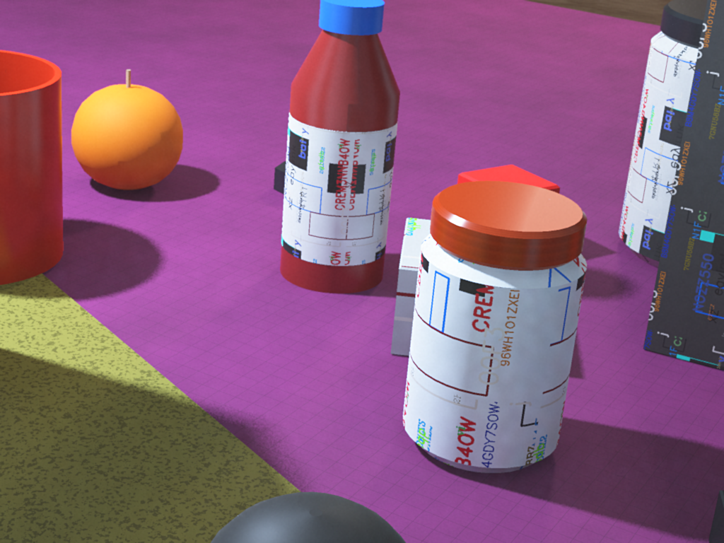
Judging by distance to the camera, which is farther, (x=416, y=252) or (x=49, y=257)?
(x=49, y=257)

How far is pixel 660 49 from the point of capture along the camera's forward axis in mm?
675

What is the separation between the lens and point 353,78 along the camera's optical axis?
60.3 centimetres

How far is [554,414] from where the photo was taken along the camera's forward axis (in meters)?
0.49

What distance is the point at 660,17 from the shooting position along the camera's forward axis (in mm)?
3225

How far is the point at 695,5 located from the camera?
69.0cm

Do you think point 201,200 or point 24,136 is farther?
point 201,200

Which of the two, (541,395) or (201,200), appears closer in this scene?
(541,395)

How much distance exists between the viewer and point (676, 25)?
66.6cm

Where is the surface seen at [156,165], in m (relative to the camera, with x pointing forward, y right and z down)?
(0.730, -0.115, -0.060)

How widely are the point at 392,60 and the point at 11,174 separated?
1.788 ft

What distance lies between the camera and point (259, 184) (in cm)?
77.9

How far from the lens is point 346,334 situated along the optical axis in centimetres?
59.9

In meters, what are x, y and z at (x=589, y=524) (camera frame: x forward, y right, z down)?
(0.470, 0.082, 0.092)

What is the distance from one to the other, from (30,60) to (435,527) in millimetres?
330

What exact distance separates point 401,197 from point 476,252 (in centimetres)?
31.9

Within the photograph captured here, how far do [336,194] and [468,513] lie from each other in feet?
0.66
